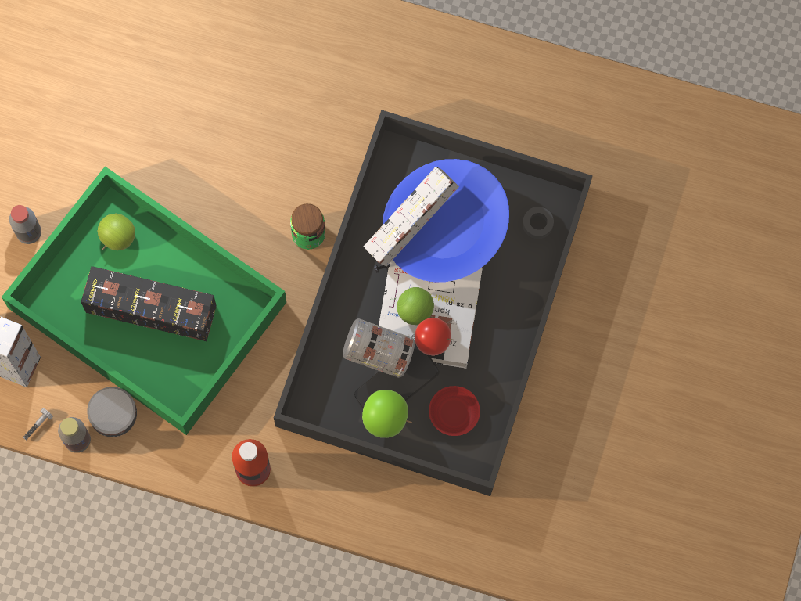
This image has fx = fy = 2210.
Give the depth of the box at 149,304 relative to the camera. -> 3.90 metres
Give the depth of the bottle at 251,462 relative to the camera. -> 3.76 metres
Give the depth of the bowl at 454,411 relative to the camera. -> 3.92 metres
Give the depth of the plate at 454,224 relative to the camera. -> 3.95 metres
Give the depth of the spot at 436,250 relative to the camera. -> 3.95 metres
Give the depth of the spot at 443,50 relative to the camera. -> 4.11 metres
